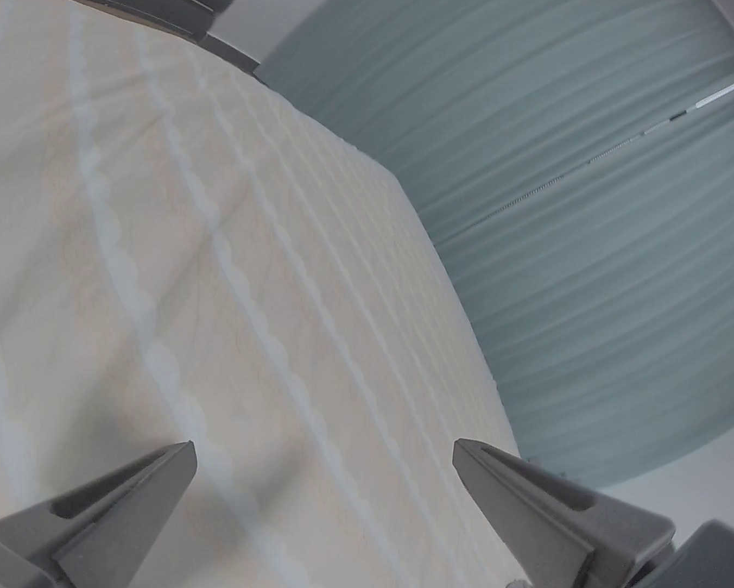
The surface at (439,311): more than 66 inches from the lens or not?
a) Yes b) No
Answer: b)
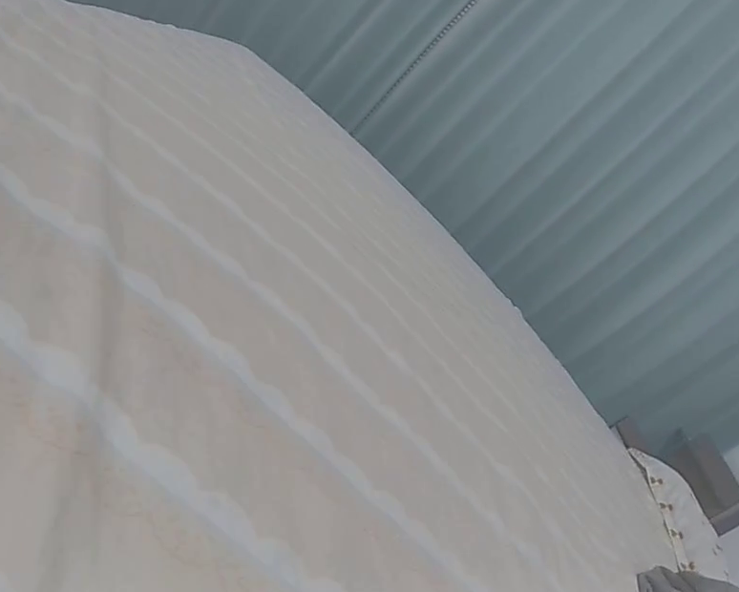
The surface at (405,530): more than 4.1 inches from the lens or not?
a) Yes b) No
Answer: a)
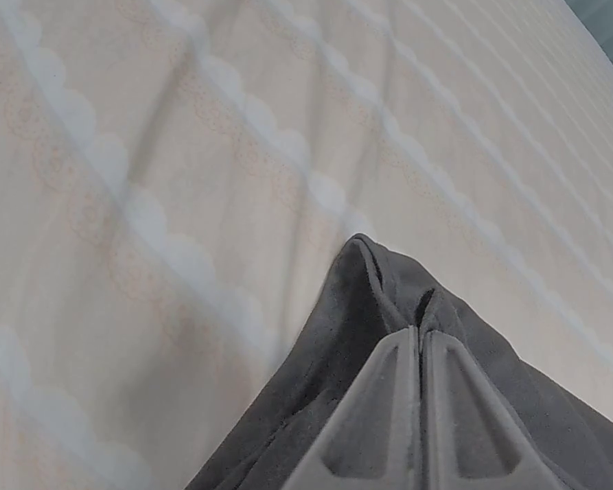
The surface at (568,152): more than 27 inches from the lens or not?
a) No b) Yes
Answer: a)
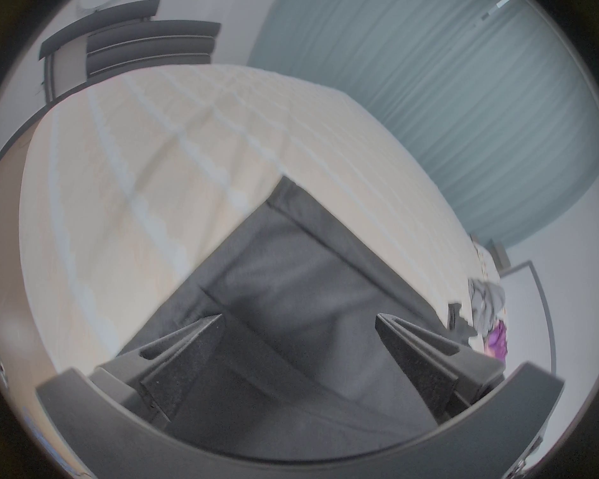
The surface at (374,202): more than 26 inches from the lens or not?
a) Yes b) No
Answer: b)
